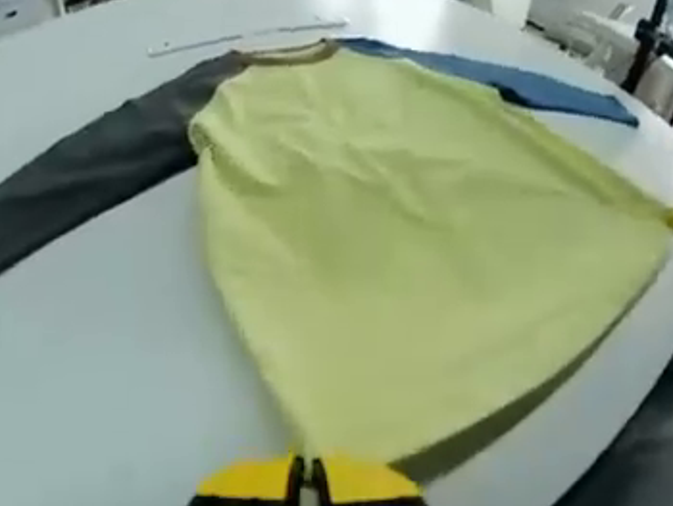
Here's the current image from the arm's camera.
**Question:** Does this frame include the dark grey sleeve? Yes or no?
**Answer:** Yes

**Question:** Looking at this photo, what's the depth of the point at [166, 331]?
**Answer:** Approx. 18.3cm

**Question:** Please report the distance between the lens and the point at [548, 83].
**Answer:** Approx. 48.1cm

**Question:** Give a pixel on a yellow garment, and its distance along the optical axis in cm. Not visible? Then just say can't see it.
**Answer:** [404, 220], 24.8cm

